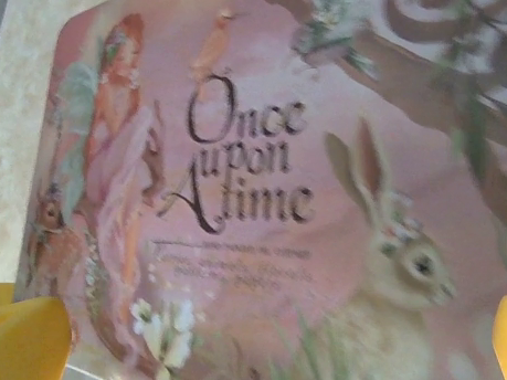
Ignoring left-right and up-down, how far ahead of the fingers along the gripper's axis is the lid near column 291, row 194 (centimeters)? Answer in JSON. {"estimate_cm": 5.1}
